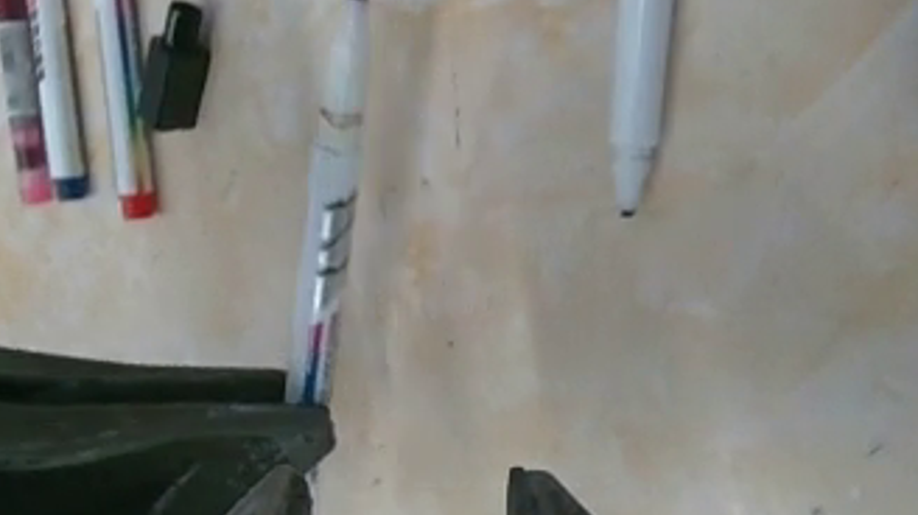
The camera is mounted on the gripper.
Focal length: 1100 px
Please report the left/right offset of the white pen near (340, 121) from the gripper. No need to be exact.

left by 2 cm

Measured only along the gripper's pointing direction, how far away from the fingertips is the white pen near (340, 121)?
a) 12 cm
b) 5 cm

a

